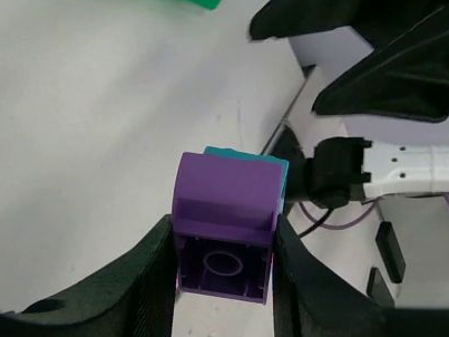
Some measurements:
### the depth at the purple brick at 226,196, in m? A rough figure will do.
0.13

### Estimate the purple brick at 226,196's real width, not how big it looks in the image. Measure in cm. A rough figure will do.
3

